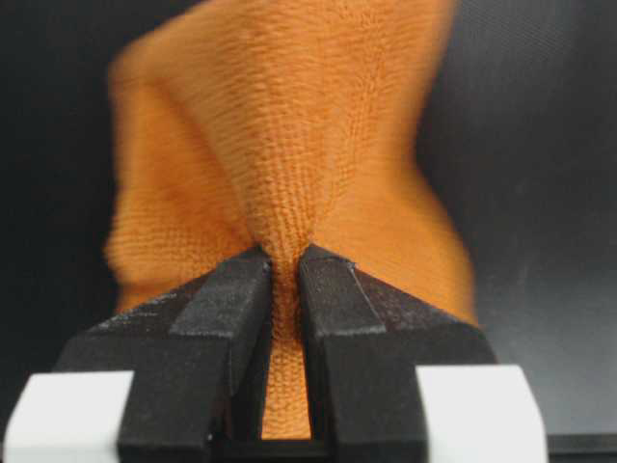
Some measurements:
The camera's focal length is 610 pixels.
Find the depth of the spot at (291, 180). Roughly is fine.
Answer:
approximately 15 centimeters
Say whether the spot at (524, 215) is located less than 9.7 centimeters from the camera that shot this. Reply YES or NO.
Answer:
NO
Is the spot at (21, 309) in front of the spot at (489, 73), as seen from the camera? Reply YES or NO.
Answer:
NO
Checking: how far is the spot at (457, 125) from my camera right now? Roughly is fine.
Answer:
approximately 20 centimeters
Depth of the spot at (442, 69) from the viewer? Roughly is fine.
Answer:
approximately 19 centimeters
